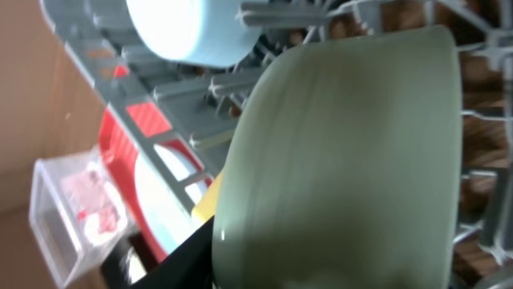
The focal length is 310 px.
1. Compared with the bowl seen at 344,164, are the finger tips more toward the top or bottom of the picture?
Bottom
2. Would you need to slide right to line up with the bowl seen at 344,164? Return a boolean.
True
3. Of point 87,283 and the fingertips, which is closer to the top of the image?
The fingertips
